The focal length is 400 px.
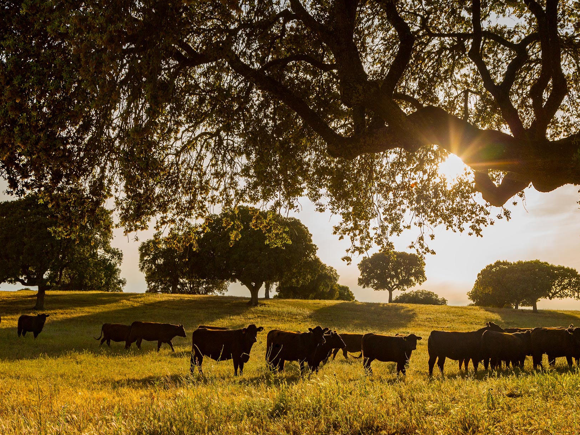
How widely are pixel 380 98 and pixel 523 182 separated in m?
4.99

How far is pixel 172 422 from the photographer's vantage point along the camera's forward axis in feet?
18.4

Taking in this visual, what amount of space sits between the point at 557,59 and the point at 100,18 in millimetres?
10874

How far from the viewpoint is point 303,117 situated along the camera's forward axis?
35.1 ft

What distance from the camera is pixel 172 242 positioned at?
14.3m

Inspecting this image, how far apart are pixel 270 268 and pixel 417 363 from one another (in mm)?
28076

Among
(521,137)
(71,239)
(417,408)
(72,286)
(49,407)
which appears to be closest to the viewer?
(417,408)

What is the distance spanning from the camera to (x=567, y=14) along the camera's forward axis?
13.7 metres

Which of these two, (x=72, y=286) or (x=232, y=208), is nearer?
(x=232, y=208)

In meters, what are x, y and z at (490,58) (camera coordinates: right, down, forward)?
(7.71, -6.11, 15.36)

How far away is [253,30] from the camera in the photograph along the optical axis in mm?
11423

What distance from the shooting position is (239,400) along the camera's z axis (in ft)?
22.1

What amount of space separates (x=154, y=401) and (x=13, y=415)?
236 cm

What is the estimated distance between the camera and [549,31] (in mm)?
10361

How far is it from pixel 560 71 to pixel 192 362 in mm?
14099

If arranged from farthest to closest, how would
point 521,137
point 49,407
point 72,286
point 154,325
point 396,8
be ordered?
point 72,286
point 154,325
point 396,8
point 521,137
point 49,407

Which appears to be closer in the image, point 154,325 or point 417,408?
point 417,408

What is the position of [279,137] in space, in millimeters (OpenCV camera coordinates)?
(-361, -2796, 13984)

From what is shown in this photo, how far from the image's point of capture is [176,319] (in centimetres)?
3414

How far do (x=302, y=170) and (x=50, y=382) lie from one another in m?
10.5

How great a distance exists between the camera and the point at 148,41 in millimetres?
9229

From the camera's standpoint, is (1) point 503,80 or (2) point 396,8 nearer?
(1) point 503,80

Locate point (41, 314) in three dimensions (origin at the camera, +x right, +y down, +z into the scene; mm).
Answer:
(-14930, 5819, 24078)
